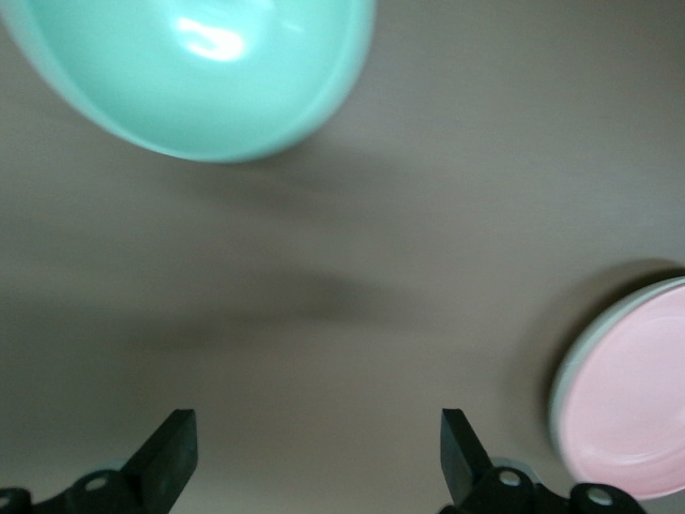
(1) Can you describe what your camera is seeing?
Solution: I see a shiny turquoise bowl-like dish and a round pink dish with a pale rim, both partly out of view on a plain greyish surface, with my two black gripper fingers at the bottom.
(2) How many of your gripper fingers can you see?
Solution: Two fingers.
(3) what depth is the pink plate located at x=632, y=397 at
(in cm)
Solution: 33.5 cm
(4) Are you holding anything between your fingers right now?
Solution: No, there is nothing between my fingers.
